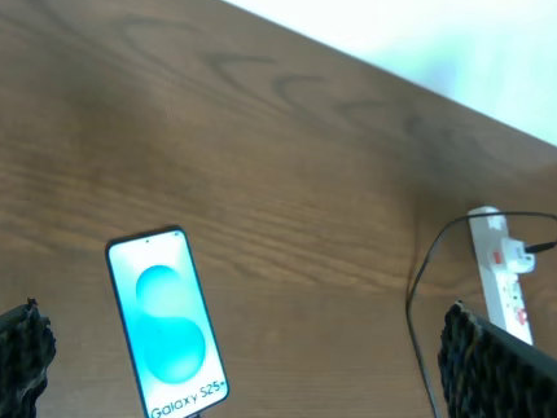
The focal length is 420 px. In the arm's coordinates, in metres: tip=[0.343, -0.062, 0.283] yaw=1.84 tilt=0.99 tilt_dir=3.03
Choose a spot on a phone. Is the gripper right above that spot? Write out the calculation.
Phone: pixel (165, 319)
Where the gripper would land: (63, 362)
Error right in the image ≈ 0.076 m
Error up in the image ≈ 0.037 m
Image right, in the arm's axes = (cos(yaw), sin(yaw)) = (cos(1.84), sin(1.84)) = (-0.266, 0.964)
Image up, in the arm's axes = (-sin(yaw), cos(yaw)) = (-0.964, -0.266)
Move = error right · image right + error up · image up = 0.076 · (-0.266, 0.964) + 0.037 · (-0.964, -0.266) = (-0.056, 0.063) m
Goal = tip + move = (0.343, -0.062) + (-0.056, 0.063) = (0.287, 0.001) m
Distance to move = √((-0.056)² + 0.063²) = 0.084 m
Lined up (within 0.02 m)? 0.084 ≥ 0.02, so no
